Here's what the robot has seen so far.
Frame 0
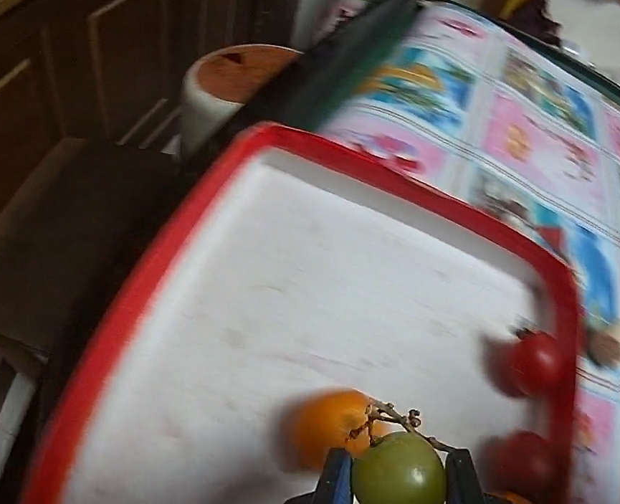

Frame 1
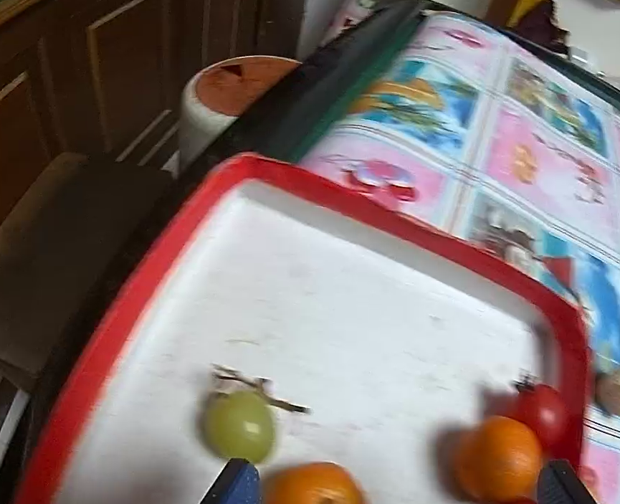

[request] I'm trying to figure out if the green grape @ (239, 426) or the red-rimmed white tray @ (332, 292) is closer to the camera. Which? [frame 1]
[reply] green grape
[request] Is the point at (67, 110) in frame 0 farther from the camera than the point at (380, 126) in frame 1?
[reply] Yes
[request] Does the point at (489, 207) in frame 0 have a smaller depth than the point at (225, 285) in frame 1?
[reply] No
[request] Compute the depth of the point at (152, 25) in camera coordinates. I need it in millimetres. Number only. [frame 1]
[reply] 986
